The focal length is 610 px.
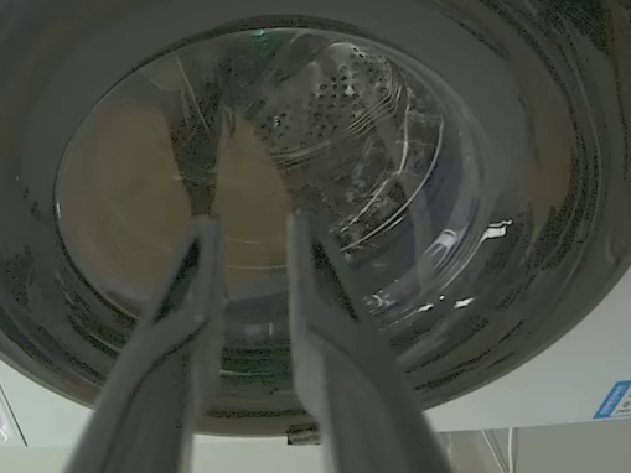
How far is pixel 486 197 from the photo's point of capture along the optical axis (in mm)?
439

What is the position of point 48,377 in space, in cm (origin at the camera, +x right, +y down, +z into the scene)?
(-21.7, 11.5, 48.2)

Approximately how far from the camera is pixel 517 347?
0.514 m

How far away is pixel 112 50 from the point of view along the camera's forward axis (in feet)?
1.047

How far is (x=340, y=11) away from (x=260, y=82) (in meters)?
0.094

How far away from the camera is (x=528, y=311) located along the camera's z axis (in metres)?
0.492

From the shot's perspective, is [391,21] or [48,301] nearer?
[391,21]

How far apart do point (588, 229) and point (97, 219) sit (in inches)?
13.49

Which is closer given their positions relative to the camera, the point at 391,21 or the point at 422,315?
the point at 391,21

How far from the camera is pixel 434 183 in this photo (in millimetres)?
458

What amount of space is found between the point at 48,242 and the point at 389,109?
252mm

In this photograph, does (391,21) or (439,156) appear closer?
(391,21)

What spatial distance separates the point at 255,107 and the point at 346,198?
0.368 ft

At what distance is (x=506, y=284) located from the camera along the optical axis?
0.483 meters

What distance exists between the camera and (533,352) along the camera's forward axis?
1.689 ft

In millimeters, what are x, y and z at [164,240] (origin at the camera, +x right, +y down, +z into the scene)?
(-116, 3, 459)

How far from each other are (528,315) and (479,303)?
0.122 ft

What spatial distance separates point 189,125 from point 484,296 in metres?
0.262

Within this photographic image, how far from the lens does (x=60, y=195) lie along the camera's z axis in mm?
391

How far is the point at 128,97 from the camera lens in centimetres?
38.3

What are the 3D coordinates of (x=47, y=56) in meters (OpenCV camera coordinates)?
(-0.147, -0.099, 0.315)
